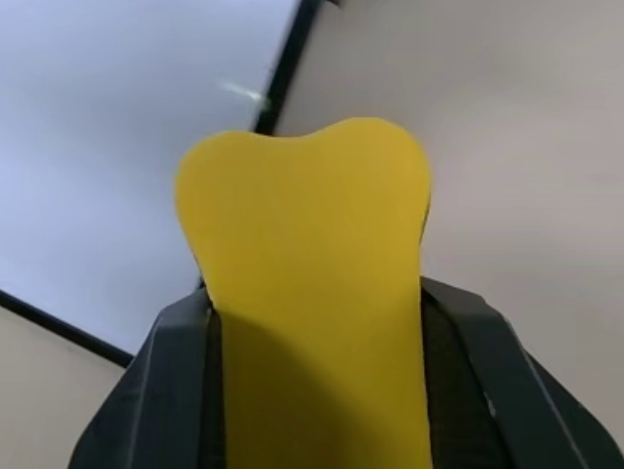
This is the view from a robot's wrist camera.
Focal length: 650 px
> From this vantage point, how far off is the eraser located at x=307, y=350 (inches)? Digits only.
3.4
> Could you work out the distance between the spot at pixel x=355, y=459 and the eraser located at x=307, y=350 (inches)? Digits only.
0.6
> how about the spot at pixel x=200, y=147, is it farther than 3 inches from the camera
yes
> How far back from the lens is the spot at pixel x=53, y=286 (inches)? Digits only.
7.5
